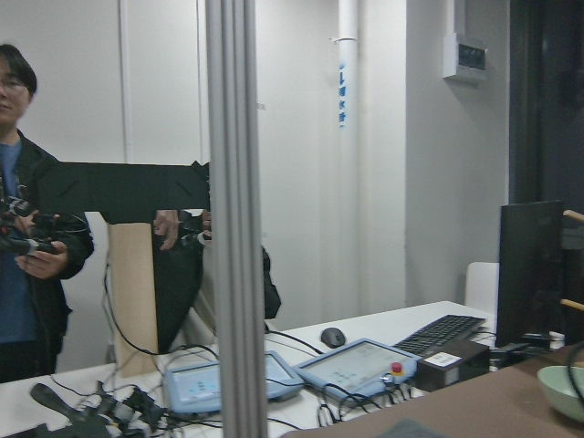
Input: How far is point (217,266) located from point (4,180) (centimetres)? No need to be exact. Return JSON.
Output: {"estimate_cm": 105}
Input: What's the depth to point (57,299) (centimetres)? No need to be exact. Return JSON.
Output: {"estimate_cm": 138}
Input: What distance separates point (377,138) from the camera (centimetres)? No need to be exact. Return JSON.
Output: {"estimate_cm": 259}
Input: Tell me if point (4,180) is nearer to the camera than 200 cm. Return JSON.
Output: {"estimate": true}
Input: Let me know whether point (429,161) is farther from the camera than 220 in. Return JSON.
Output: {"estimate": false}
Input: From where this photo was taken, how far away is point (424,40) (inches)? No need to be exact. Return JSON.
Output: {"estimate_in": 95}
